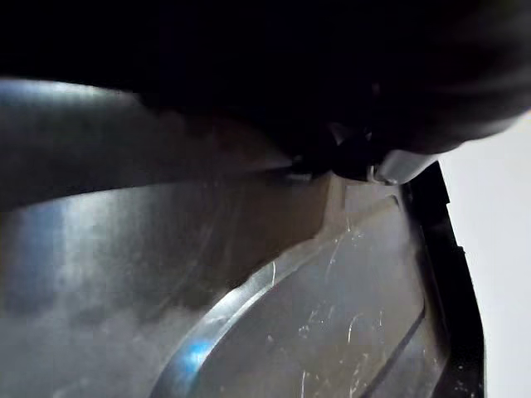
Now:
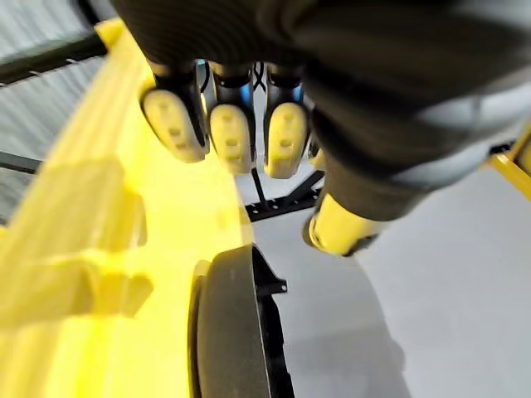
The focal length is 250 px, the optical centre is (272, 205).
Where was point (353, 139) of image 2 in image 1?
on the gripper
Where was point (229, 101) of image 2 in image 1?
moved
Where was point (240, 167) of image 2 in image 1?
moved
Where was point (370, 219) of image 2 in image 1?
on the gripper
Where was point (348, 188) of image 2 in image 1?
on the gripper
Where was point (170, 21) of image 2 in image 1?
on the gripper
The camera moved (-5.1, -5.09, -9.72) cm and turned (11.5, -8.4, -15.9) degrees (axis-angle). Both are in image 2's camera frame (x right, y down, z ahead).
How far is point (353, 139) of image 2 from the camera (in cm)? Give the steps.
Match in image 1: it moves with the camera, so can't triangulate
Estimated depth ≈ 6.2 cm
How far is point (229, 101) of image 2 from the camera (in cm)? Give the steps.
Match in image 1: it moved, so can't triangulate
Estimated depth ≈ 9.7 cm
